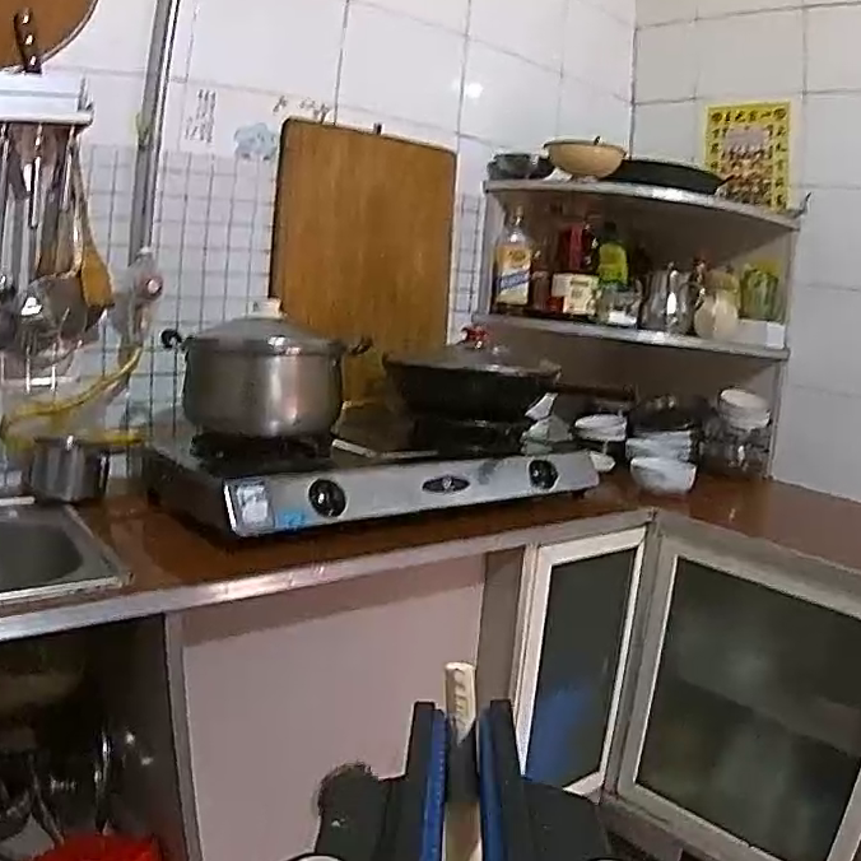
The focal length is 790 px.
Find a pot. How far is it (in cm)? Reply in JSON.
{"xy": [257, 375], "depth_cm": 107.4}
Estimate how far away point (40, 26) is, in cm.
98.2
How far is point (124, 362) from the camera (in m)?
1.266
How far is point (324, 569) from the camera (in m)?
0.974
